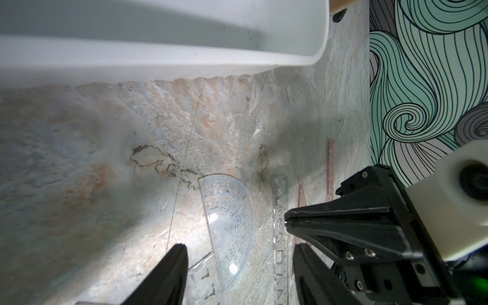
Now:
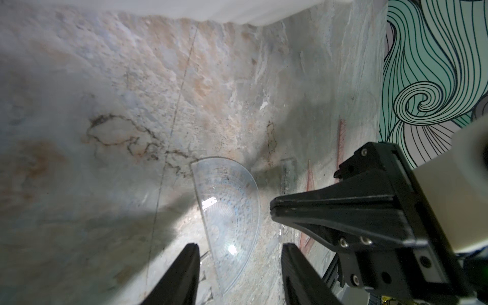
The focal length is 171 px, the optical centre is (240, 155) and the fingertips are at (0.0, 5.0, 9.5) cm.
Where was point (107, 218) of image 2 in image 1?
[139, 219]
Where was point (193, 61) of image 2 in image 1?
[201, 103]
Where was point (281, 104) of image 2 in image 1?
[272, 129]
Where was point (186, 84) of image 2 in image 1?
[196, 120]
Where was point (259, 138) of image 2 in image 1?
[253, 158]
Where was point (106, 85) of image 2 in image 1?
[143, 125]
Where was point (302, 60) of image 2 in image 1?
[289, 93]
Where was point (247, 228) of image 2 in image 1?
[244, 234]
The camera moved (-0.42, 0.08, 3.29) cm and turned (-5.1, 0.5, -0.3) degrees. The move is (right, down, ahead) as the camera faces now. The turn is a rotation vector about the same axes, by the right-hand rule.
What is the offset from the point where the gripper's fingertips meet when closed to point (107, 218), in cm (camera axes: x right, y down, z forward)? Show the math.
In image 1: (139, 219)
Lens distortion: small
Without the rotation = (139, 219) rotated by (5.1, -0.5, 0.3) degrees = (140, 202)
Disparity in x = 140 − 107 = 33 px
Pixels from centre = 140 − 240 = -100 px
Depth = (focal length × move right − pixels from centre × move ahead) ÷ disparity = (171 × (-0.42) − (-100) × 3.29) ÷ 33 = (-71.82 − (-329)) ÷ 33 = 257.18 ÷ 33 = 7.8 cm
Right of the camera ≈ -6.1 cm
Down from the camera ≈ 2.7 cm
Offset = (right, down, depth) − fingertips = (-6.1, 2.7, 7.8) − (0.0, 5.0, 9.5) = (-6.1, -2.3, -1.7) cm
Between the fingers? no
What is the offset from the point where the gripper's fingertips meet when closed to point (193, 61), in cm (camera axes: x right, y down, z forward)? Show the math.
In image 1: (201, 103)
Lens distortion: small
Without the rotation = (201, 103) rotated by (5.1, -0.5, 0.3) degrees = (198, 86)
Disparity in y = 86 − 61 = 25 px
Pixels from centre = 86 − 155 = -69 px
Depth = (focal length × move down − pixels from centre × move ahead) ÷ disparity = (171 × 0.08 − (-69) × 3.29) ÷ 25 = (13.68 − (-227.01)) ÷ 25 = 240.69 ÷ 25 = 9.6 cm
Right of the camera ≈ -2.7 cm
Down from the camera ≈ -5.0 cm
Offset = (right, down, depth) − fingertips = (-2.7, -5.0, 9.6) − (0.0, 5.0, 9.5) = (-2.7, -10.0, 0.1) cm
Between the fingers? no
